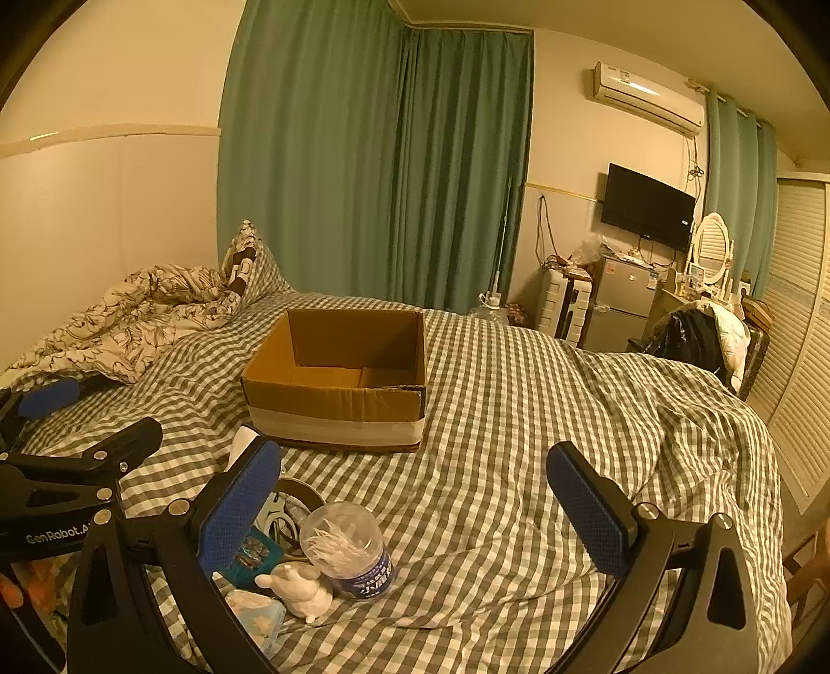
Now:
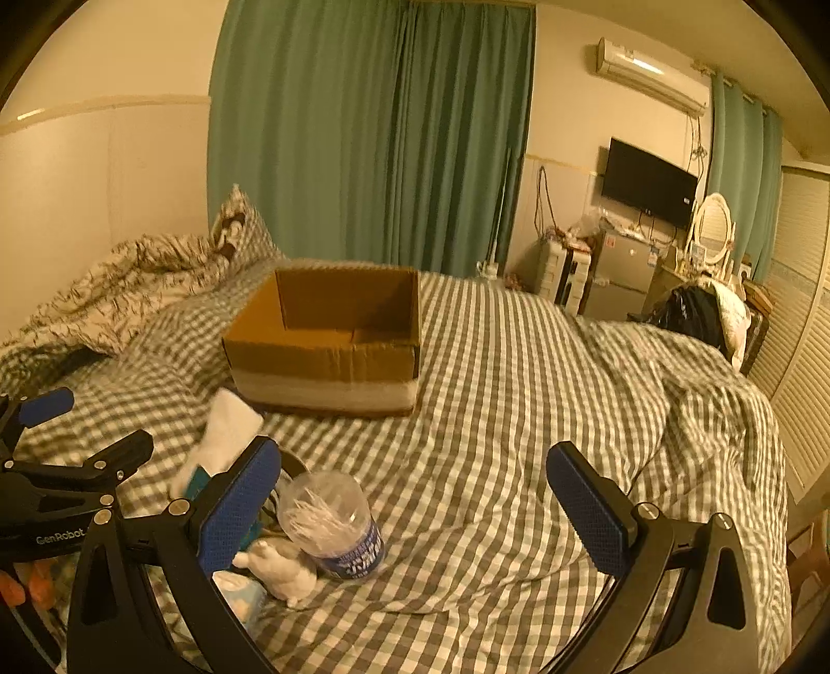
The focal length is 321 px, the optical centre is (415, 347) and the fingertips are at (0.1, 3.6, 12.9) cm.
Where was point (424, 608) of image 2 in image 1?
[430, 623]
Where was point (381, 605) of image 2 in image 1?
[391, 621]
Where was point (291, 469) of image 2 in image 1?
[309, 502]
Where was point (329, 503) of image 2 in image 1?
[344, 531]
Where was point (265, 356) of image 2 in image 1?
[282, 396]
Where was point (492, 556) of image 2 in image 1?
[492, 577]
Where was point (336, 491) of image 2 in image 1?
[350, 521]
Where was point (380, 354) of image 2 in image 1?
[389, 396]
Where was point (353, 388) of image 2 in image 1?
[363, 426]
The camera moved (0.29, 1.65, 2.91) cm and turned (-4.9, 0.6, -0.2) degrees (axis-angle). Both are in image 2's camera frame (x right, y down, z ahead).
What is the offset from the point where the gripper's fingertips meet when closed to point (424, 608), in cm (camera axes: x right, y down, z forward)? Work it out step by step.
Match in image 1: (430, 623)
Lens distortion: too large to triangulate
Estimated depth ≈ 17.7 cm
Right of the camera ≈ 0.7 cm
Down from the camera ≈ 19.1 cm
From the fingertips = (right, down, depth) − fingertips = (0.7, 19.1, 17.7) − (0.1, 3.6, 12.9) = (0.6, 15.5, 4.8) cm
Would closing now pinch that exact spot? no
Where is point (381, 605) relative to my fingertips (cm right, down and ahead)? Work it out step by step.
Match in image 1: (391, 621)
Lens distortion: too large to triangulate
Estimated depth ≈ 17.6 cm
Right of the camera ≈ -2.5 cm
Down from the camera ≈ 18.8 cm
From the fingertips = (right, down, depth) − fingertips = (-2.5, 18.8, 17.6) − (0.1, 3.6, 12.9) = (-2.6, 15.2, 4.7) cm
Would closing now pinch that exact spot? no
